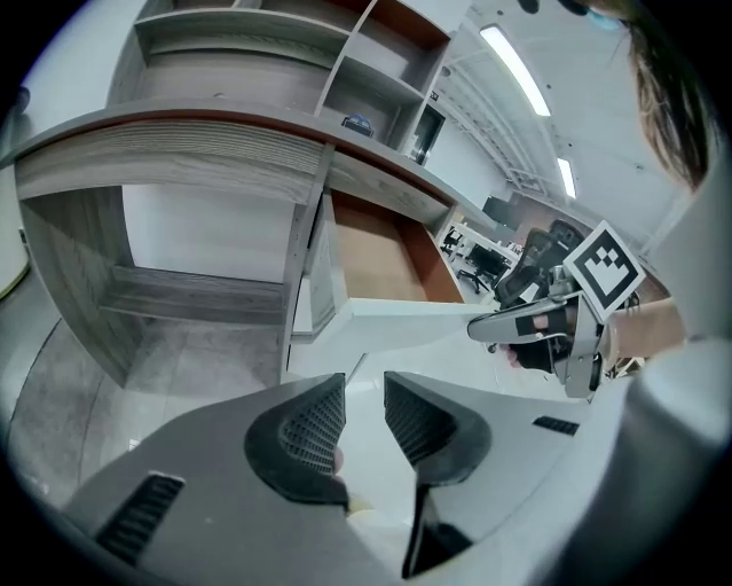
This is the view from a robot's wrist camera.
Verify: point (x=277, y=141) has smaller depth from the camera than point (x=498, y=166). Yes
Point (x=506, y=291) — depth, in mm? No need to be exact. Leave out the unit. 1188
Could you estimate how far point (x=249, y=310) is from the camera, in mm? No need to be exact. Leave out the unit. 438
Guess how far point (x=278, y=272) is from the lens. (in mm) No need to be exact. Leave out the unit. 491
